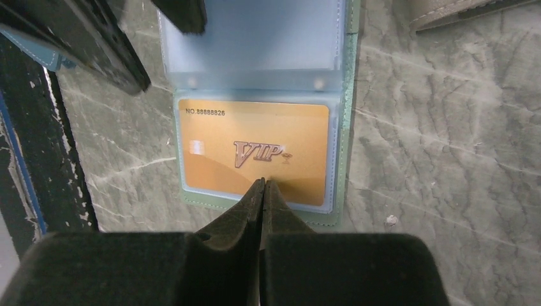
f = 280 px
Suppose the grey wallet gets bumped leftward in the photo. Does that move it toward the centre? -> Yes
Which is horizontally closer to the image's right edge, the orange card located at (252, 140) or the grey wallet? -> The grey wallet
